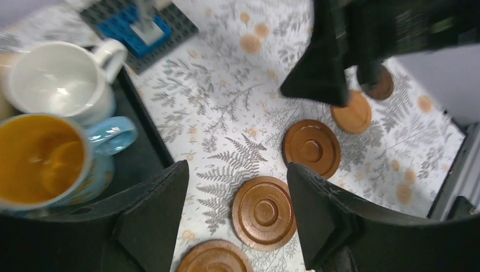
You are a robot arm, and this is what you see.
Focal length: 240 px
Input: How far are you from the tall cream mug located at [60, 76]? Measure from the fingertips. Tell me briefly.
Output: About 281 millimeters straight-line.
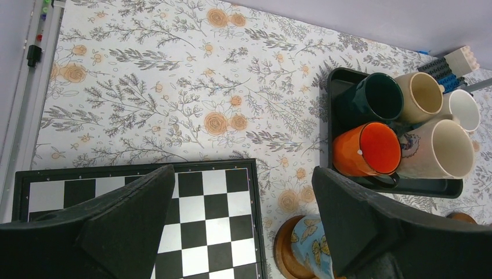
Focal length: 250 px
Input: How far are you from the tall cream mug located at [448, 151]? Measure from the fingertips. Tell me briefly.
Output: About 428 millimeters straight-line.
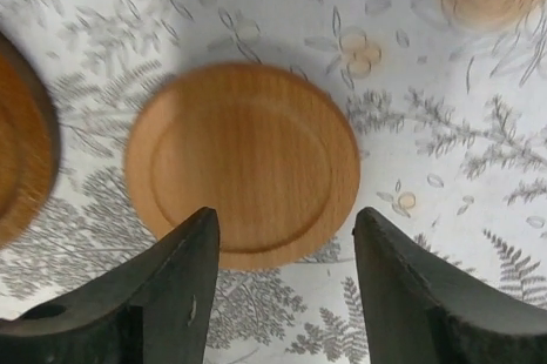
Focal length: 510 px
Input: How far are you from the end coaster located at [241, 140]? Measure from the fingertips. Tell me briefly.
Output: About 52 millimeters straight-line.
